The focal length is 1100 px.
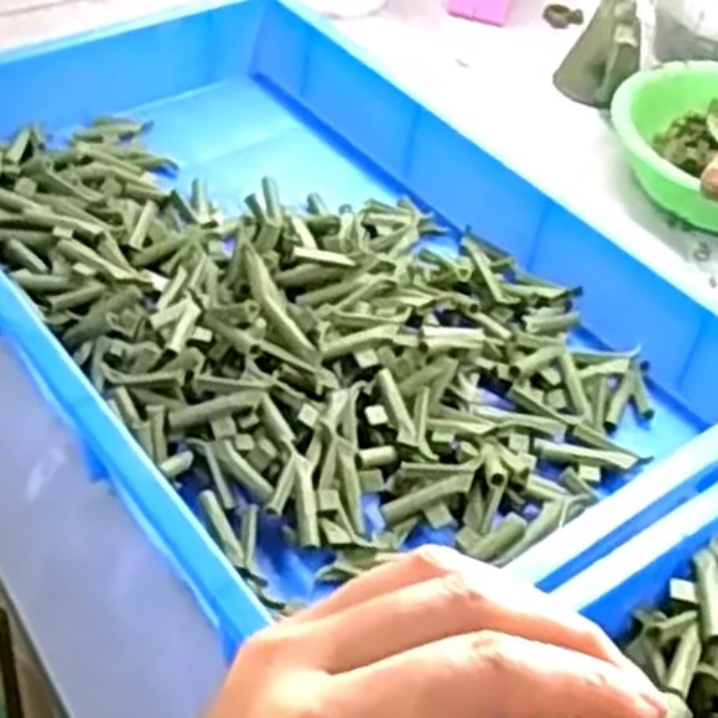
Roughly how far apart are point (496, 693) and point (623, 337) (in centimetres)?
52.1

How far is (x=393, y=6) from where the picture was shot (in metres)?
1.079

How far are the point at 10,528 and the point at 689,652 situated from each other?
350 mm

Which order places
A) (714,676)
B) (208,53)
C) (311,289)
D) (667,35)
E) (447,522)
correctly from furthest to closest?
(667,35)
(208,53)
(311,289)
(447,522)
(714,676)

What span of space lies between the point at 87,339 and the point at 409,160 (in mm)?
297

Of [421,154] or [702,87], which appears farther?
[702,87]

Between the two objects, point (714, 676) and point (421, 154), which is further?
point (421, 154)

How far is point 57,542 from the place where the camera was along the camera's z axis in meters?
0.593

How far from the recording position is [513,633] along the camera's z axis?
0.258 metres

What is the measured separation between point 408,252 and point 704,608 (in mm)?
329

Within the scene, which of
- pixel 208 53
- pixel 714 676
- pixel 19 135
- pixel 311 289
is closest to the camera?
pixel 714 676

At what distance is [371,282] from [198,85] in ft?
1.007

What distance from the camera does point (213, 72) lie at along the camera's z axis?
912mm

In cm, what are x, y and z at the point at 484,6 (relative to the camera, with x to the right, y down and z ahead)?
(12.2, -34.3, 105.6)

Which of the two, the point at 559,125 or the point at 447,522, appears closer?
the point at 447,522

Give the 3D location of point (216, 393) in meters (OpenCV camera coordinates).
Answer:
(-0.083, 0.020, 0.637)

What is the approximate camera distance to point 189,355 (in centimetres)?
63.7

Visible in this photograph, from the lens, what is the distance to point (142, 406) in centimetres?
62.1

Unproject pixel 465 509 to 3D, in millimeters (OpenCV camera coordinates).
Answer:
(59, 84, 621)

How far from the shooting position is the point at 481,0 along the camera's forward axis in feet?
3.452

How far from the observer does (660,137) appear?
3.046 ft

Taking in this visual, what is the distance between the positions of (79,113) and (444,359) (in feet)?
1.249

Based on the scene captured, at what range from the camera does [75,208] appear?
730 mm
